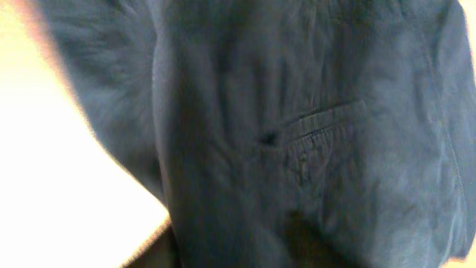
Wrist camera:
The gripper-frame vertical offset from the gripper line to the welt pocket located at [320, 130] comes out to 4 mm up.
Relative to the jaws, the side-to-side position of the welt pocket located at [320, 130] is 54 mm to the right.
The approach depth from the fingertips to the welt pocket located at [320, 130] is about 74 mm.
